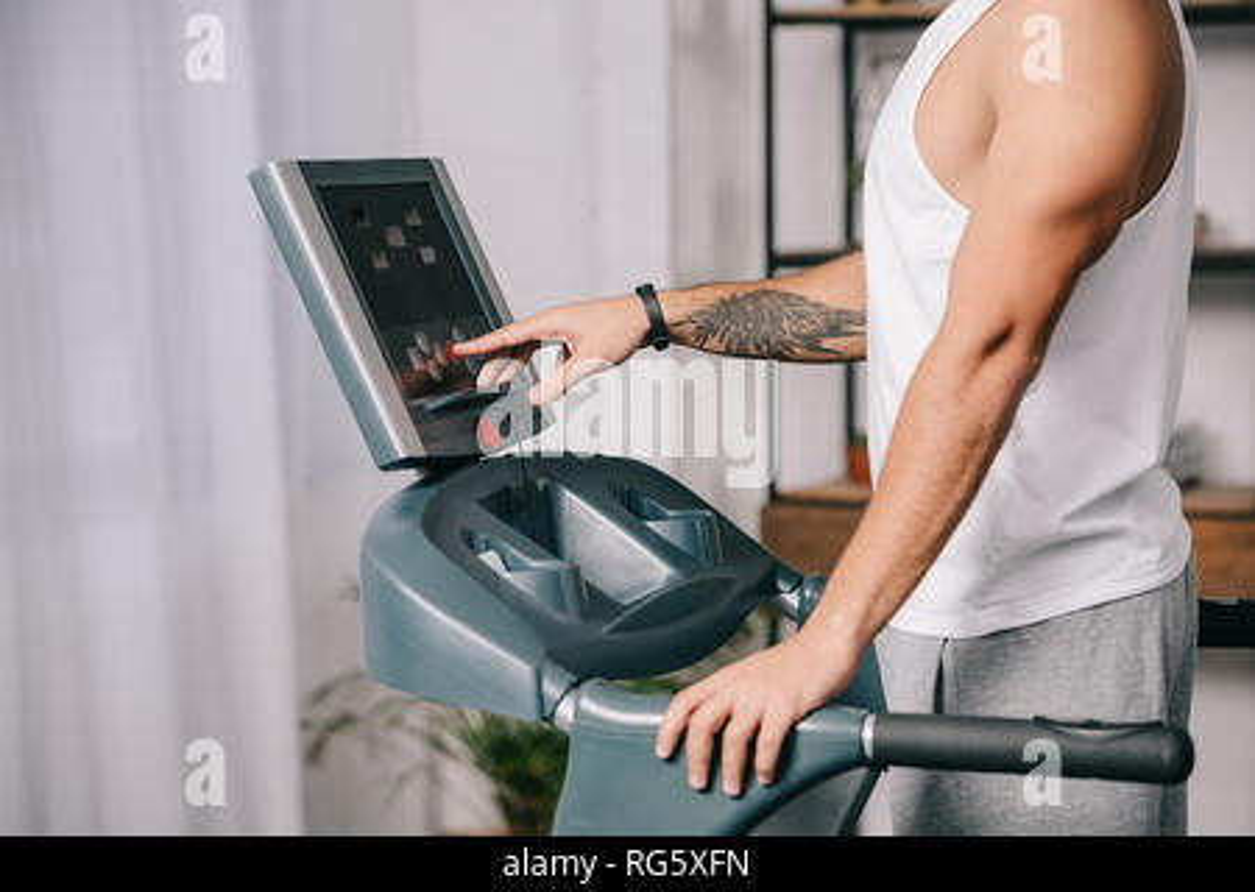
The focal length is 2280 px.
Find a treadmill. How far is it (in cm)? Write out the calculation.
Pixel: (578, 544)
Edges: (252, 185), (1181, 779)
Size in the image = sqrt((1181 - 252)^2 + (779 - 185)^2) = 1103 px
Physical size: about 85.2 cm
Depth = focal length * physical size / size in the image = 2280 * 85.2 / 1103 = 176.1 cm
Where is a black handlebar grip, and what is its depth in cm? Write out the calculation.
Pixel: (1033, 748)
Edges: (865, 737), (1192, 756)
Size in the image = sqrt((1192 - 865)^2 + (756 - 737)^2) = 328 px
Physical size: about 21.5 cm
Depth = focal length * physical size / size in the image = 2280 * 21.5 / 328 = 149.5 cm
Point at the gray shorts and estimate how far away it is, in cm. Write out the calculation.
Pixel: (1055, 687)
Edges: (888, 779), (1192, 653)
Size in the image = sqrt((1192 - 888)^2 + (779 - 653)^2) = 329 px
Physical size: about 26.2 cm
Depth = focal length * physical size / size in the image = 2280 * 26.2 / 329 = 181.6 cm
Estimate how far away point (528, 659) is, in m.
1.610
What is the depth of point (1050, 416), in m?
1.766
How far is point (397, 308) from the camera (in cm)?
182.6
